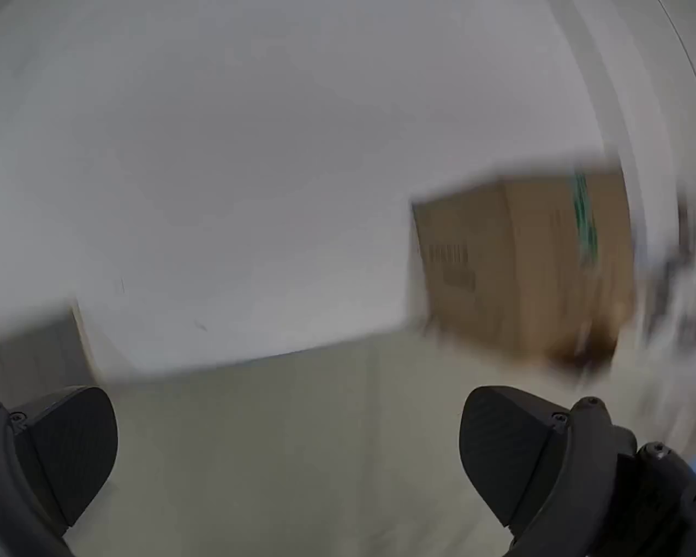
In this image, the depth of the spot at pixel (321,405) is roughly seventy-six centimetres.
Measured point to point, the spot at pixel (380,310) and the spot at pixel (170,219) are ninety-two centimetres apart.
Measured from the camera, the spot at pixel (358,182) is one hundred twenty-one centimetres away.
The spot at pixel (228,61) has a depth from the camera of one hundred four centimetres.
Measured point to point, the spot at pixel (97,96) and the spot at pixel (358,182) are one hundred twenty-eight centimetres apart.
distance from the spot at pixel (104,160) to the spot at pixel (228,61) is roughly seventy centimetres
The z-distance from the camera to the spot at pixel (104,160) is ninety-six centimetres.
